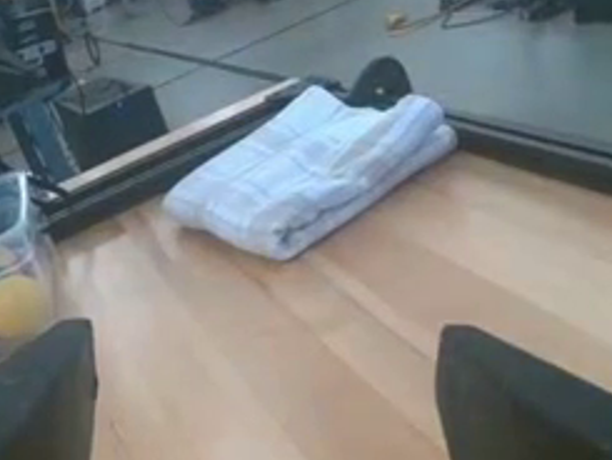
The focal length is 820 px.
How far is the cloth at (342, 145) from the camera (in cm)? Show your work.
True span: about 17.8 cm
Endpoints: (212, 234), (415, 96)
Span in pixels = sqrt((415 - 212)^2 + (234 - 96)^2) = 245 px
Depth = focal length * true span / span in pixels = 820 * 17.8 / 245 = 59.6 cm
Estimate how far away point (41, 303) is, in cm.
58.3
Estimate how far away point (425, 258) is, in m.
0.488
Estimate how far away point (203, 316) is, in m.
0.528
